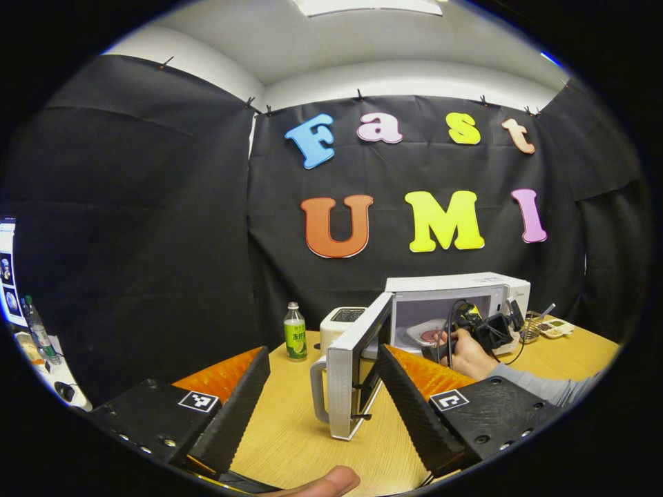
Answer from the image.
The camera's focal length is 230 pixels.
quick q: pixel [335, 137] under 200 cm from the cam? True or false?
True.
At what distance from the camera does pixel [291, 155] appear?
That's 103.0 cm.
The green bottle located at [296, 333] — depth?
Approximately 56.4 cm.
